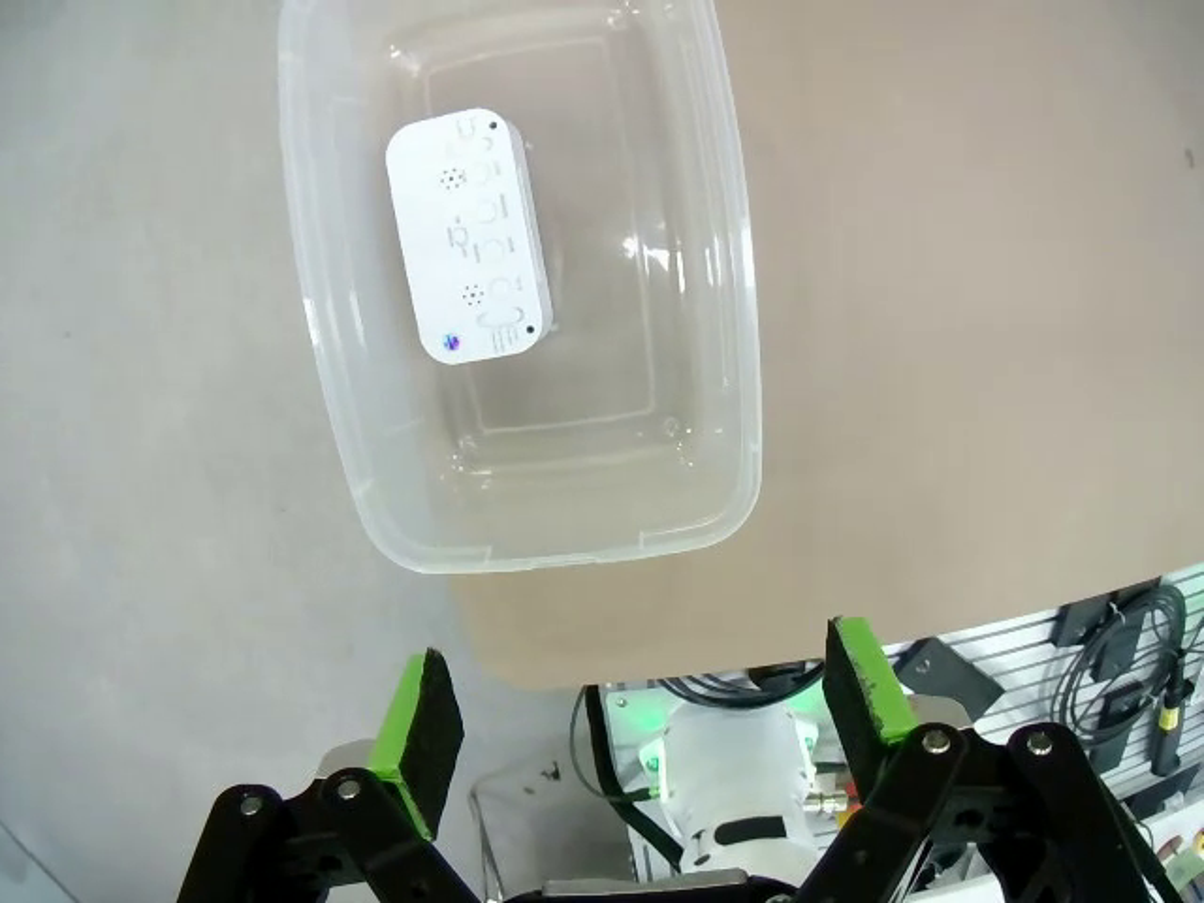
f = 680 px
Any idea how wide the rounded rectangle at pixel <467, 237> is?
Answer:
0.075 m
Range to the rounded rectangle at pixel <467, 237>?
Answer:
0.344 m
